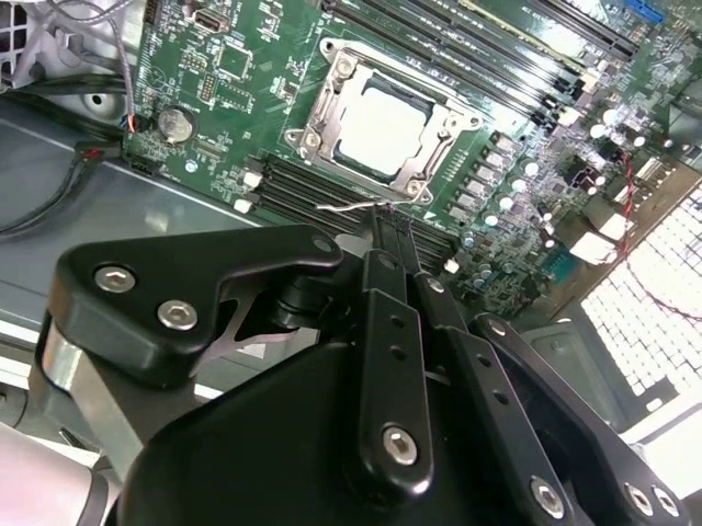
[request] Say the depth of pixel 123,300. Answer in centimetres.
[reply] 7.2
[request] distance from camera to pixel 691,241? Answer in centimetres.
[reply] 22.6
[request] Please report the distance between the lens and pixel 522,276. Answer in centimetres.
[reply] 31.8
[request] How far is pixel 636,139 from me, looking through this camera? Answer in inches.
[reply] 9.7
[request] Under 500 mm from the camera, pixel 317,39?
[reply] Yes
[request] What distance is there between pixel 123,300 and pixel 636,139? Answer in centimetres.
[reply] 27.9
